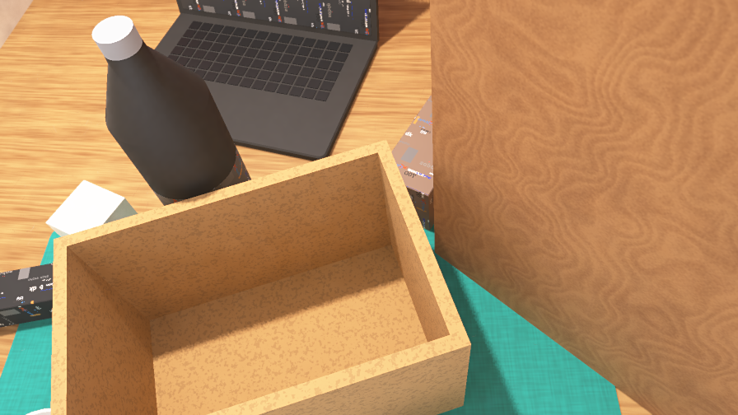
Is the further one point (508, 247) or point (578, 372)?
point (578, 372)

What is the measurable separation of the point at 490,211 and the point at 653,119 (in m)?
0.200

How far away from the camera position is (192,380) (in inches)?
23.16

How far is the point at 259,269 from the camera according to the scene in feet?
2.003

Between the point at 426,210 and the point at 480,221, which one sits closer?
the point at 480,221

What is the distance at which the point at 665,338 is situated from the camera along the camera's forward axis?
0.431 m

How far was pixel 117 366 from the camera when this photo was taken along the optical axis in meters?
0.516

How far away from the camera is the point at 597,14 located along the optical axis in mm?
283

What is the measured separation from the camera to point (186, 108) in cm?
46.0

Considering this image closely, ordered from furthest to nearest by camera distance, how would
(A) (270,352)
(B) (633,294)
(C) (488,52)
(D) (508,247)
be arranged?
(A) (270,352), (D) (508,247), (B) (633,294), (C) (488,52)

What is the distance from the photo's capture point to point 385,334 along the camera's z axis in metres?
0.593

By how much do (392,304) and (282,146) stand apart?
10.11 inches

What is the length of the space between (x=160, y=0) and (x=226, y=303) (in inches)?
22.79

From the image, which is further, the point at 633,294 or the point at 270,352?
the point at 270,352

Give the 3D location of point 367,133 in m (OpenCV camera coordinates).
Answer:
(-0.002, -0.096, 0.749)

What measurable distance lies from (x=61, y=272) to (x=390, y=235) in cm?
31.9

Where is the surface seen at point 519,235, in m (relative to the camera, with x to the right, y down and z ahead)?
(0.126, 0.024, 0.483)

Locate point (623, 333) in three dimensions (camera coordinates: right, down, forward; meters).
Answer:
(0.207, 0.103, 0.470)

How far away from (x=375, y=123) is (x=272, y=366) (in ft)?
1.110

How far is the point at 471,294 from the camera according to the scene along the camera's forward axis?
61.0cm

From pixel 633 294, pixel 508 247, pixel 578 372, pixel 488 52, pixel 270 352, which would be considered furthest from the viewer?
pixel 270 352

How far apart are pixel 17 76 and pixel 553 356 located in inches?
33.72

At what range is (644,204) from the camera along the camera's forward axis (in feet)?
1.147
